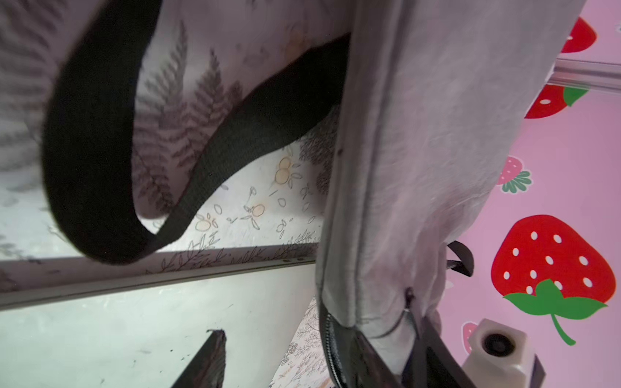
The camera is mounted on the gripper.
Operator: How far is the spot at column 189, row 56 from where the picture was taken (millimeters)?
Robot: I'd estimate 85 mm.
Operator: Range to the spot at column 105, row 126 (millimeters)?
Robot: It's about 76 mm away.
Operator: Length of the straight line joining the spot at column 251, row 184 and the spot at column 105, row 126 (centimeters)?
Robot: My estimate is 6.5 cm.
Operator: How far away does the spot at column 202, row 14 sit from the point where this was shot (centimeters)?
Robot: Approximately 8.2 cm.
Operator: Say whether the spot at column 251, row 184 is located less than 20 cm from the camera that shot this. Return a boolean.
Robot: True
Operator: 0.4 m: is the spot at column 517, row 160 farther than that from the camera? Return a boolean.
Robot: True
